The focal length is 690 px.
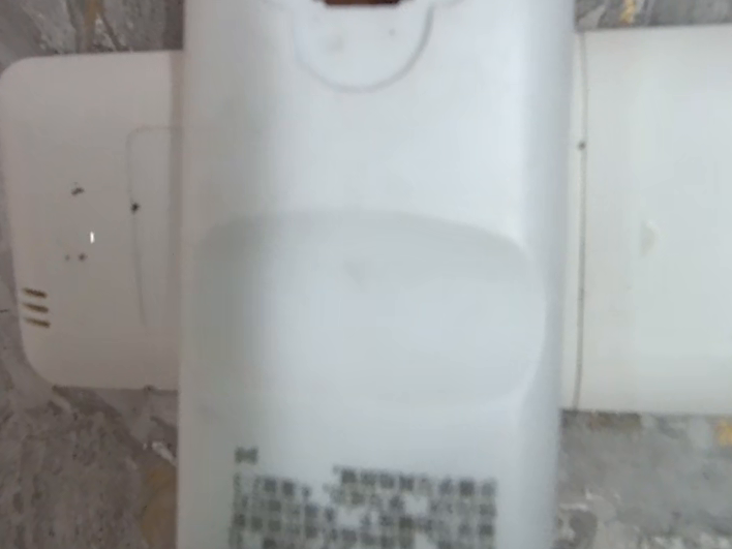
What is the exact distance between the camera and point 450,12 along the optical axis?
75mm

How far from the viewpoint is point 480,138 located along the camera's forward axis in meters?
0.08

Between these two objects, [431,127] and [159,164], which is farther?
[159,164]

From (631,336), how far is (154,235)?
0.240ft

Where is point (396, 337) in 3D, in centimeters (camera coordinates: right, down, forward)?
(0.3, 0.6, 8.1)

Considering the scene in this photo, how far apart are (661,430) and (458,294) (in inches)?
2.45

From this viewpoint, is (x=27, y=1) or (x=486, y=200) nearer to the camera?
(x=486, y=200)

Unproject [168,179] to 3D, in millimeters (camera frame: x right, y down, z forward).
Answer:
(-31, -14, 106)

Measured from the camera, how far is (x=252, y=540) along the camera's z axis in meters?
0.09

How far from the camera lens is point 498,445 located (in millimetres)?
81

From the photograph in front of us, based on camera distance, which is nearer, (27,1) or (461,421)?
(461,421)

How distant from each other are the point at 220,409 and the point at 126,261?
37mm

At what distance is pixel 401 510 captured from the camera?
83 millimetres

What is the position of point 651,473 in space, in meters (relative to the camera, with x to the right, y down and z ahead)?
(0.049, 0.031, 0.124)

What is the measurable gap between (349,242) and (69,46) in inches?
2.99

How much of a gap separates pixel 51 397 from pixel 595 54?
117 millimetres

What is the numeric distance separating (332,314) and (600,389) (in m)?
0.05

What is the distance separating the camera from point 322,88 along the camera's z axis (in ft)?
0.26

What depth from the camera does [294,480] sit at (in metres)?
0.09

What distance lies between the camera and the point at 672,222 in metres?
0.10

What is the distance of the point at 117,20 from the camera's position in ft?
0.39
